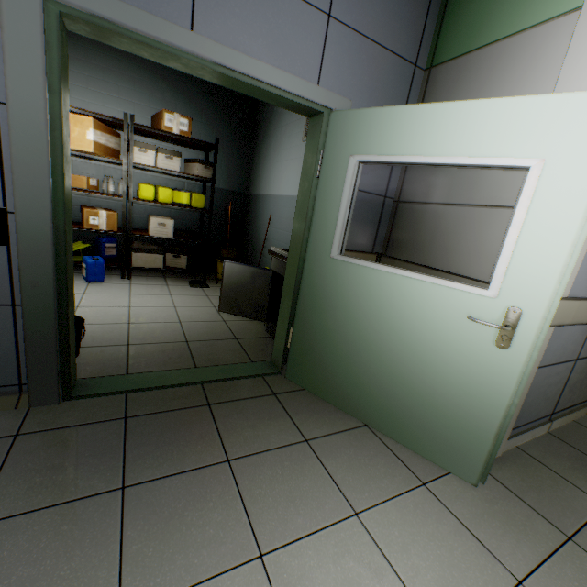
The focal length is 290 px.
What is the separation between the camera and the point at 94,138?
146 inches

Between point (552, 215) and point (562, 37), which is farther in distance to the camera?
point (562, 37)

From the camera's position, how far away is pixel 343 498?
1.51 m

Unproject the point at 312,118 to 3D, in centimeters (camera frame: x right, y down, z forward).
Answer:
(14, -130, 218)

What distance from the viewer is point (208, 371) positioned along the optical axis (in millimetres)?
2373

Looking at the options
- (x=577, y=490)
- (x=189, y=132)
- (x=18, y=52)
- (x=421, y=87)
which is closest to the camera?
(x=18, y=52)

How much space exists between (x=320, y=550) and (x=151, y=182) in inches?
209

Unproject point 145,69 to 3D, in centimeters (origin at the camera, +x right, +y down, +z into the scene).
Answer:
(-224, -338, 443)

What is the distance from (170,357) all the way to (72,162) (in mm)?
3806

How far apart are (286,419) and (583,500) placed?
1.84 metres

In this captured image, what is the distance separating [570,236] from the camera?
4.37 ft

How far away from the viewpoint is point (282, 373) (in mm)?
2551

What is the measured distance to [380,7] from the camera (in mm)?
2006

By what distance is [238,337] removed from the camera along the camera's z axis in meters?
3.14

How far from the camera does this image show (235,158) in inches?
212

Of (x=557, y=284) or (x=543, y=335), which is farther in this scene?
(x=543, y=335)

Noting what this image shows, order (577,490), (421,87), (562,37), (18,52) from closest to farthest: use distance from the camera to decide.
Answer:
(18,52) < (562,37) < (577,490) < (421,87)

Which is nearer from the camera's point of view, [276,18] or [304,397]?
[276,18]

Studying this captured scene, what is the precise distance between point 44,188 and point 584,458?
12.7 ft

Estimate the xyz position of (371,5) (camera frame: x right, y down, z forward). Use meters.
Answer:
(0.53, -1.94, 1.98)

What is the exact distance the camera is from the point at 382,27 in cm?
205

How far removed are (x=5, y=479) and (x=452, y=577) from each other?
200 cm

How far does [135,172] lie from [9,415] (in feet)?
13.7
